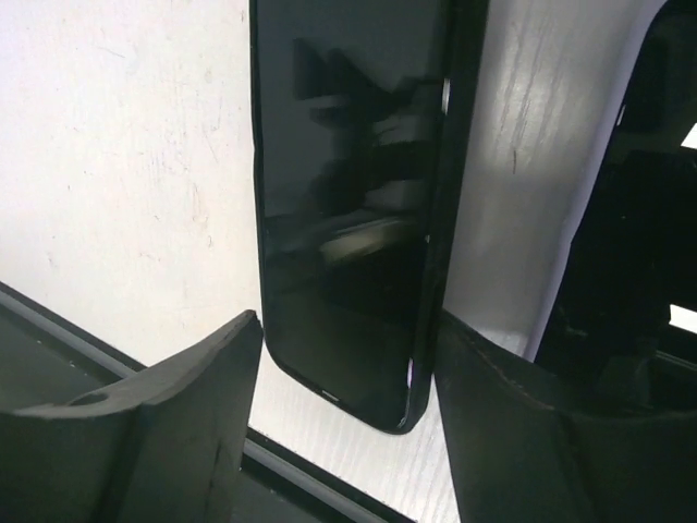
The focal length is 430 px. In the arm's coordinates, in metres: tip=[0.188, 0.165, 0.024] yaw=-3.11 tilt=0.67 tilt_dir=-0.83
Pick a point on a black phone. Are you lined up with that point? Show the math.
Black phone: pixel (349, 196)
Spot straight below the gripper: (345, 317)
Offset right in the image ≈ 0.003 m
Offset up in the image ≈ 0.044 m
Image right, in the arm's axes = (cos(yaw), sin(yaw)) = (cos(-3.11), sin(-3.11)) = (-1.000, -0.032)
Image up, in the arm's axes = (-sin(yaw), cos(yaw)) = (0.032, -1.000)
Move = offset right × image right + offset up × image up = 0.003 × (-1.000, -0.032) + 0.044 × (0.032, -1.000) = (-0.002, -0.044) m
Goal = tip + move = (0.188, 0.165) + (-0.002, -0.044) = (0.186, 0.121) m
Length of the move = √((-0.002)² + (-0.044)²) = 0.044 m
Lined up (within 0.02 m)? 0.044 ≥ 0.02, so no
